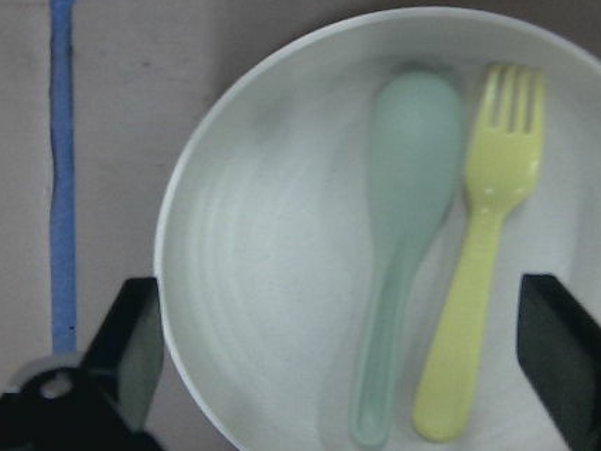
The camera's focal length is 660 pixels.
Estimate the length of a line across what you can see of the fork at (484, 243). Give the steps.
Physical size ~ 15.4 cm
Edges: (443, 440), (523, 66)
Size in pixels = sqrt((523 - 443)**2 + (440 - 66)**2) = 382 px
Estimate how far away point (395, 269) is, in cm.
27.2
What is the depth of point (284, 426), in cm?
28.1
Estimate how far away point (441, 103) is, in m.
0.25
